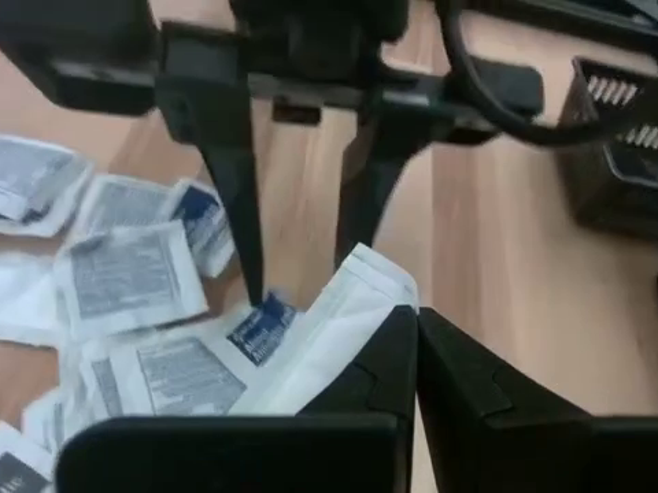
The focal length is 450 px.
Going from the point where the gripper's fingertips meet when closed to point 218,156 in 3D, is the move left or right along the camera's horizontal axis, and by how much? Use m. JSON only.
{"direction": "left", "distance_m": 0.059}

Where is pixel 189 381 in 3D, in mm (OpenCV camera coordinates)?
(-53, 52, 178)

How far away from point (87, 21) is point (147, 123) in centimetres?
13.7

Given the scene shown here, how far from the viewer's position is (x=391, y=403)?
6.1 cm

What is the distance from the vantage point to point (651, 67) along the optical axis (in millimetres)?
388

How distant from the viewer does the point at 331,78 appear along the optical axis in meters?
0.156

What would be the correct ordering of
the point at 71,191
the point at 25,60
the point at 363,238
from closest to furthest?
the point at 25,60
the point at 363,238
the point at 71,191

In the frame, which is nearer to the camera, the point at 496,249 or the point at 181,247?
the point at 181,247

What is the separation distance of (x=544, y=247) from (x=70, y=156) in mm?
261

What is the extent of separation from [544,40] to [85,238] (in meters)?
0.402

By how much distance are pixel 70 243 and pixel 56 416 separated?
3.03 inches

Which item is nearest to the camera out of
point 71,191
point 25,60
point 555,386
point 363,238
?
point 25,60

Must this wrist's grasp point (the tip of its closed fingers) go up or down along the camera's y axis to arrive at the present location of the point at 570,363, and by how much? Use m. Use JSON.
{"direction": "down", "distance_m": 0.039}

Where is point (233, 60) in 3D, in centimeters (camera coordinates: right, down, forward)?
(-3.0, -6.0, 14.7)

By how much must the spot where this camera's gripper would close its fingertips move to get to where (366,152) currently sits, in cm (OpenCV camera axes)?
(-0.7, -5.4, 5.8)

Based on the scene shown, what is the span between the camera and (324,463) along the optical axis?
0.036 metres

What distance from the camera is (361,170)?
0.546 feet

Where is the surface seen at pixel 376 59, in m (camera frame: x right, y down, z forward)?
(0.017, -0.067, 0.158)

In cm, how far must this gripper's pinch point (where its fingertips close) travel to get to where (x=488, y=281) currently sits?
13.9

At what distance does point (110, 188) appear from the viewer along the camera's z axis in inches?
9.10

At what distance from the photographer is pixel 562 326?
0.219 metres

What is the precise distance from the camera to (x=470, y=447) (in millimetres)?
62

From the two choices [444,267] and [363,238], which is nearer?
[363,238]

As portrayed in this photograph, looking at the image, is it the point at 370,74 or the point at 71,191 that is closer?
the point at 370,74

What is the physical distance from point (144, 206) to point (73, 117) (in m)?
0.081

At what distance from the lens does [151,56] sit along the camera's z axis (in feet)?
0.473

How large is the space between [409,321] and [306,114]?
0.110m
